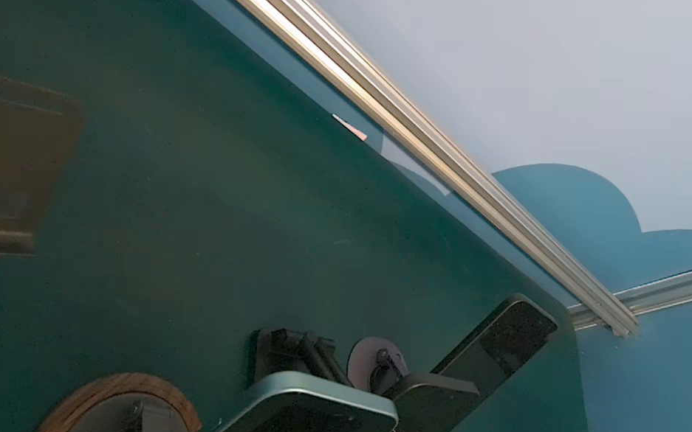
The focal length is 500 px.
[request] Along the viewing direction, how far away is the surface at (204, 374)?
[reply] around 34.6 cm
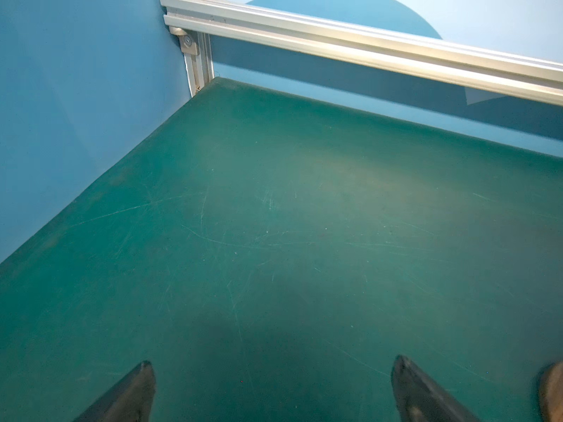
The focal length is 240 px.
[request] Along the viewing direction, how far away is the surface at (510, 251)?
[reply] around 22.7 cm
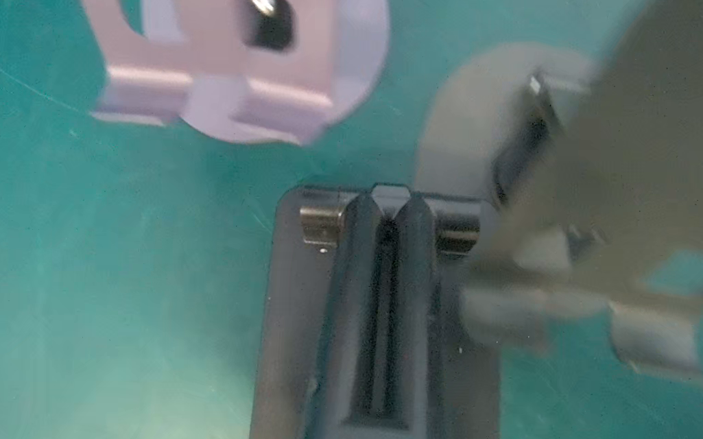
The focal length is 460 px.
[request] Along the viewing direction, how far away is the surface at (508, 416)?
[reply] around 14.4 cm
